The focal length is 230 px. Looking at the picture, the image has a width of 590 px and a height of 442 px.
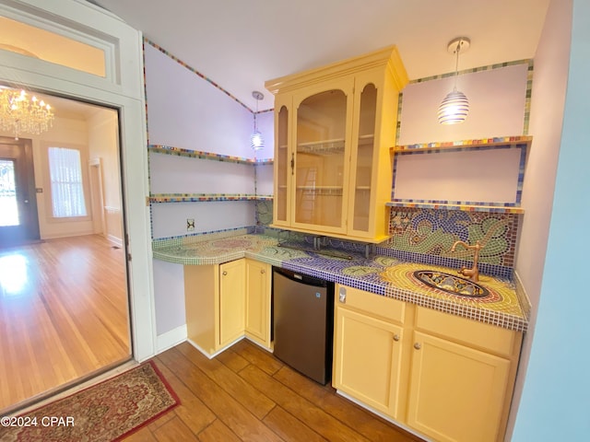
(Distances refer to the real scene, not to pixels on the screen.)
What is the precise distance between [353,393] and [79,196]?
25.9 feet

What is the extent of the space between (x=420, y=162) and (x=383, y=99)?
0.58m

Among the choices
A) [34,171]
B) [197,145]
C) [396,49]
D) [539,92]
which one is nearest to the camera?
[539,92]

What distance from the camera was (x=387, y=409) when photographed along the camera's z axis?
1463 millimetres

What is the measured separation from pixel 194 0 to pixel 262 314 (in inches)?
91.7

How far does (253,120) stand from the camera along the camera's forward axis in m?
2.81

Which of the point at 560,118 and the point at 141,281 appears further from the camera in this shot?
the point at 141,281

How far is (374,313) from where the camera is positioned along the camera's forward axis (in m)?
1.46

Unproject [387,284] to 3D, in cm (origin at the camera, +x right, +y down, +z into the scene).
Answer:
(56, 39, 141)

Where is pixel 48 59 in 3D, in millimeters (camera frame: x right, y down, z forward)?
(-1540, -1010, 1467)

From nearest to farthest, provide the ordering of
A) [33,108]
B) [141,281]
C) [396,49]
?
[396,49] → [141,281] → [33,108]

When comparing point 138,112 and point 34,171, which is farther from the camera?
point 34,171

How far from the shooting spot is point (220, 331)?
79.4 inches

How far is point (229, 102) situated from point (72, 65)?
4.14ft

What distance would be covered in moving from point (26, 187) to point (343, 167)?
7.62m

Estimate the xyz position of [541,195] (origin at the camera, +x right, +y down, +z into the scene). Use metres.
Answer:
(1.12, -0.11, 1.07)

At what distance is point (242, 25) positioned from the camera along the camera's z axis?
5.35ft

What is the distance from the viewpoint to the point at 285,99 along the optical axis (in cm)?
201

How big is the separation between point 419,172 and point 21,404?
321 centimetres

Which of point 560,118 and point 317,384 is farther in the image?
point 317,384

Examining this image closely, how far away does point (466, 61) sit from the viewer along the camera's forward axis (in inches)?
61.3

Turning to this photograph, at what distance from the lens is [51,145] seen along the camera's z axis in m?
5.74

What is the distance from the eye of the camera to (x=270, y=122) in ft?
8.82
